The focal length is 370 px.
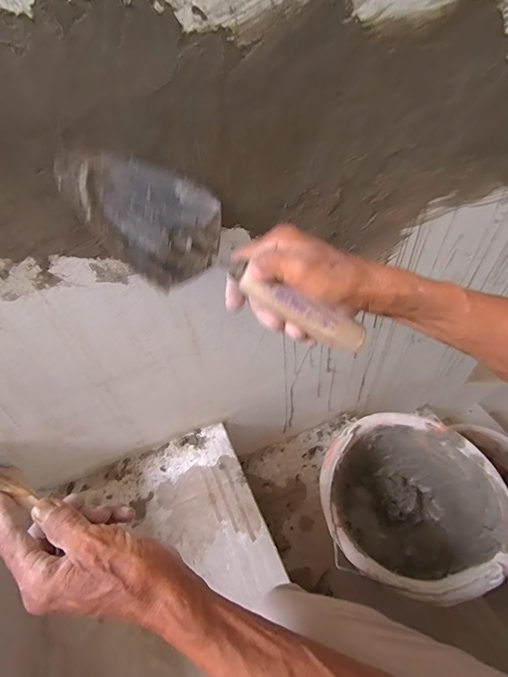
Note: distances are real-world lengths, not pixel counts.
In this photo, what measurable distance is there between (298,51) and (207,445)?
49.5cm

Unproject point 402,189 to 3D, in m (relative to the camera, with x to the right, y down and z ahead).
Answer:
(0.168, -0.170, 0.420)

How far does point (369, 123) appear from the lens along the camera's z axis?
34.7 cm

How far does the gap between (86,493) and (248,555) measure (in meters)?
0.246

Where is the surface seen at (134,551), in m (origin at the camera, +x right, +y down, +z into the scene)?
(-0.081, 0.146, 0.252)

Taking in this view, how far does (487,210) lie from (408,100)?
0.823ft

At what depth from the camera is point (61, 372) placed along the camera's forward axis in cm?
40.5

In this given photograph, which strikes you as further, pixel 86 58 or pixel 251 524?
pixel 251 524

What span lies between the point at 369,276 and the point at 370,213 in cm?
17.6

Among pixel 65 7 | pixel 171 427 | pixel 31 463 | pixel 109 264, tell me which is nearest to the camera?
pixel 65 7

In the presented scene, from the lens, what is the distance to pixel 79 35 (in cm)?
22.2

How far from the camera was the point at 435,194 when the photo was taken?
17.60 inches

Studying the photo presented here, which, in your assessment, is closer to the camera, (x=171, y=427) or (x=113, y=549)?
(x=113, y=549)

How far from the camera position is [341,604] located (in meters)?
0.358

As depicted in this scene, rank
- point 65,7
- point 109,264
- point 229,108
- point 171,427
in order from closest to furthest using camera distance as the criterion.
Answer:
point 65,7 < point 229,108 < point 109,264 < point 171,427

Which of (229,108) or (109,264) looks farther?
(109,264)

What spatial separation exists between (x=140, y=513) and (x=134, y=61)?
50.3cm

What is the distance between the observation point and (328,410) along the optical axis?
0.725m

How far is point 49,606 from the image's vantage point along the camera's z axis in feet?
0.771

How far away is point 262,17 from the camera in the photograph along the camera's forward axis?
0.255 metres

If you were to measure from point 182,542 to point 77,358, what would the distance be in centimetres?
28.0

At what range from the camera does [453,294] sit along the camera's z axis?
29.3cm

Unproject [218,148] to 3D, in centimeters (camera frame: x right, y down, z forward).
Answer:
(-2.9, -15.7, 30.5)
